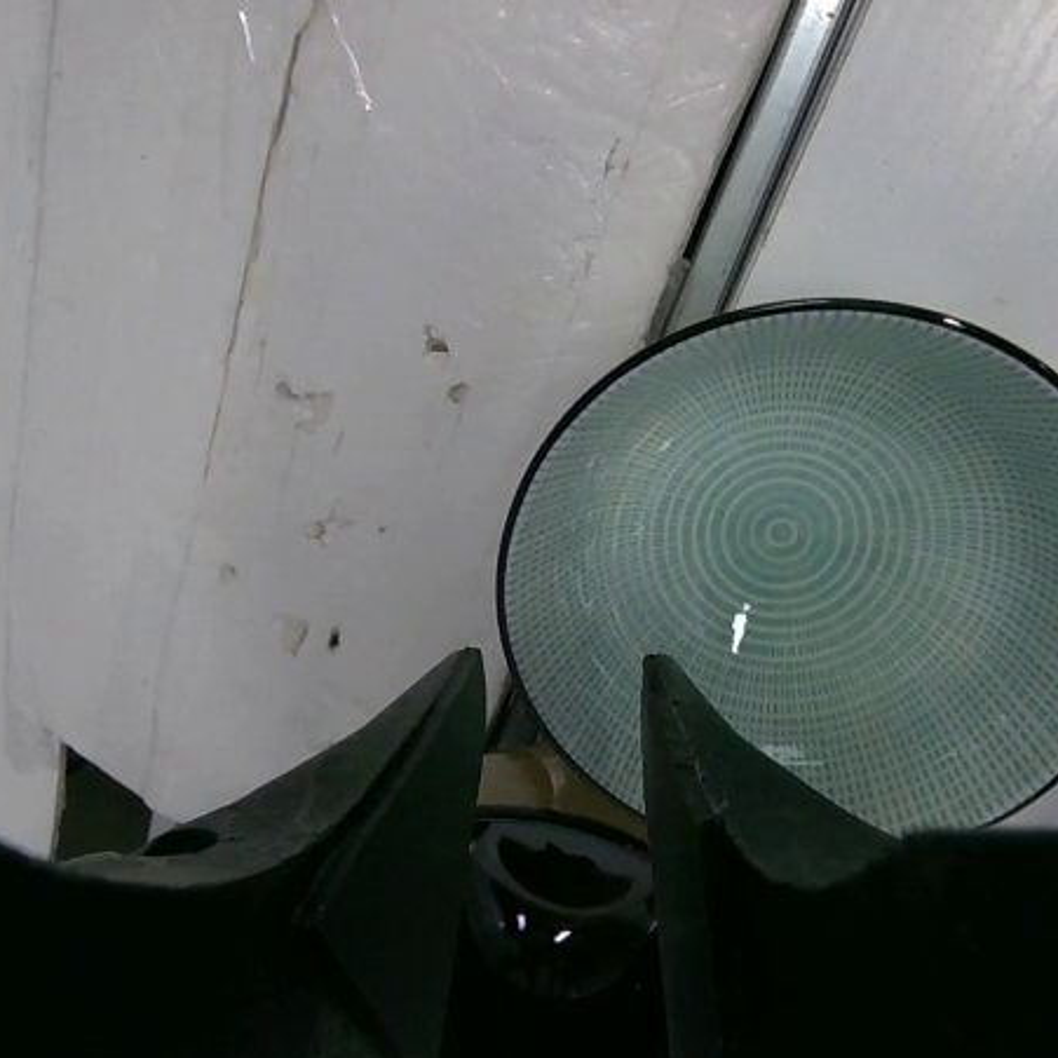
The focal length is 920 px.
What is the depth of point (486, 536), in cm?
22.4
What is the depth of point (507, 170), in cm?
18.8
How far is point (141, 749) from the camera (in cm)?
27.5
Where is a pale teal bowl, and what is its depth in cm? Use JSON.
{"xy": [829, 566], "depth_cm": 20.7}
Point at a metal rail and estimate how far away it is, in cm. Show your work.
Location: (761, 167)
Edges: (723, 156), (787, 185)
Span in pixels = √((787 - 723)² + (185 - 156)²) = 70 px
Physical span ≈ 1.4 cm
Distance from the camera = focal length × physical span / span in pixels = 920 × 1.4 / 70 = 18.4 cm
